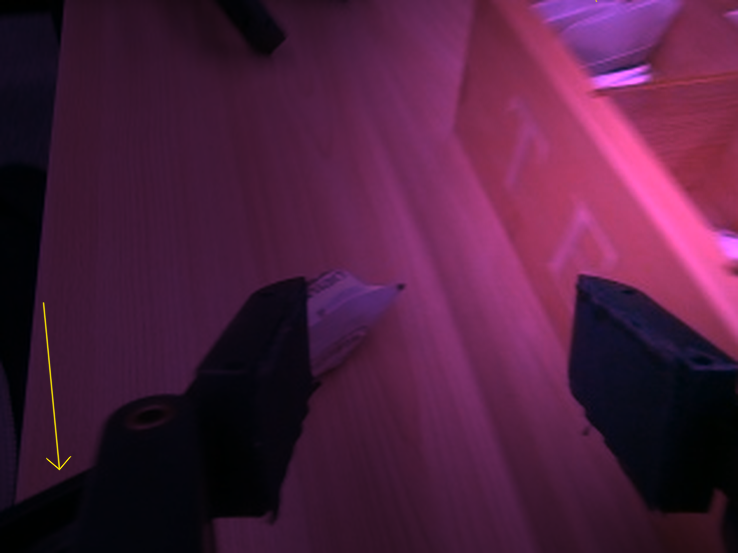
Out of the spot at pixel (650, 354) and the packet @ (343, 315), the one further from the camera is the packet @ (343, 315).
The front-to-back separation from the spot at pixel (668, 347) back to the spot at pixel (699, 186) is 0.130 m.
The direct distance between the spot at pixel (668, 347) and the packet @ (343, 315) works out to 0.114 m.
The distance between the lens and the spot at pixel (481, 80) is 0.214 m.
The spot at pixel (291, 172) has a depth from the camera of 0.240 m.
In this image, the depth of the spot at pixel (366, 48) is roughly 0.300 m.
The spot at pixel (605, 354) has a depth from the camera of 0.087 m.
